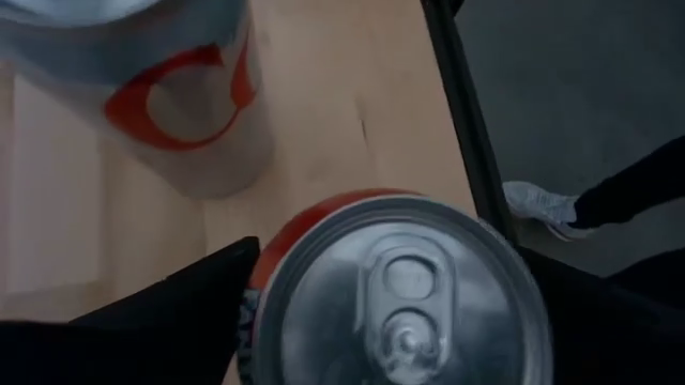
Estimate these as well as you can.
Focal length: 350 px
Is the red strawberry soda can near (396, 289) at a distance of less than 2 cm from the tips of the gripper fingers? no
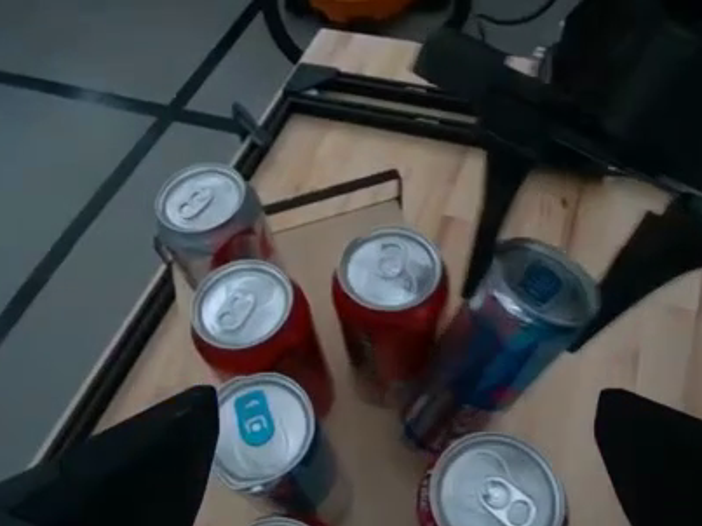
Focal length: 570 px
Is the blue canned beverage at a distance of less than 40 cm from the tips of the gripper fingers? yes
